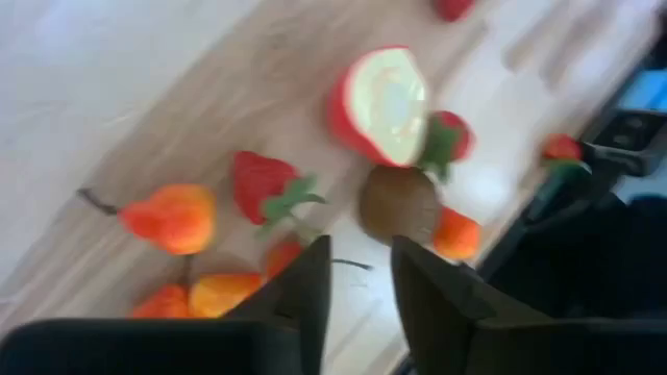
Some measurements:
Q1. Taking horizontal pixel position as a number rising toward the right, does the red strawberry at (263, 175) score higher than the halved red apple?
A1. No

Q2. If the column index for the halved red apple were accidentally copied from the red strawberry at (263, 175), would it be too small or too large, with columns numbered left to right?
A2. Too small

